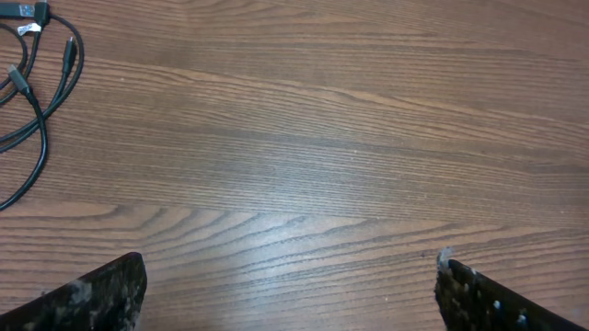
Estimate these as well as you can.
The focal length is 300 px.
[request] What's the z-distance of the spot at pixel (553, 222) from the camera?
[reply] Estimated at 14.8in.
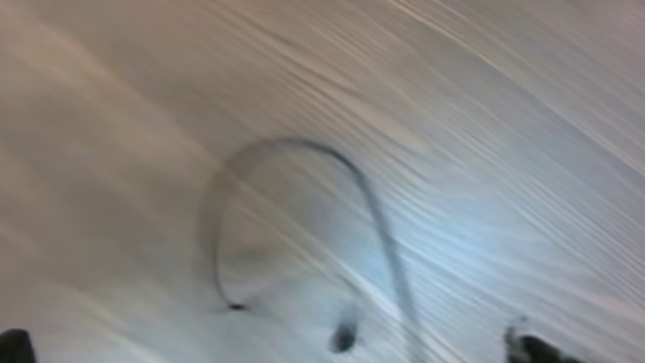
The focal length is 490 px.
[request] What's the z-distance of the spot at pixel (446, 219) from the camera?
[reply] Estimated at 17.0in.
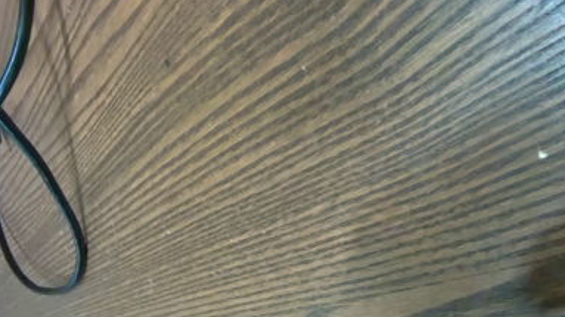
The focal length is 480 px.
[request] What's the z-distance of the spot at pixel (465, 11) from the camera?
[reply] Estimated at 3.7in.
